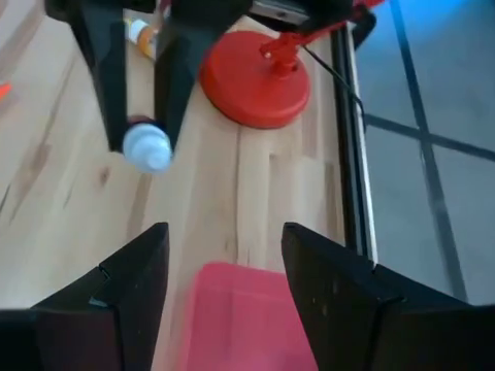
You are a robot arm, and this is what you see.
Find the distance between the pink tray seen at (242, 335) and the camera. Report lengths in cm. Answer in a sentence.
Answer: The pink tray seen at (242, 335) is at a depth of 31.3 cm.
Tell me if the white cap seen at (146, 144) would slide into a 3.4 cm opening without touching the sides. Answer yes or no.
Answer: yes
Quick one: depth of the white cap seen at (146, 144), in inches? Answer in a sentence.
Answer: The depth of the white cap seen at (146, 144) is 4.8 in.
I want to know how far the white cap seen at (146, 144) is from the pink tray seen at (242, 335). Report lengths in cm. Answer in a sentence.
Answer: The distance of the white cap seen at (146, 144) from the pink tray seen at (242, 335) is about 25.4 cm.
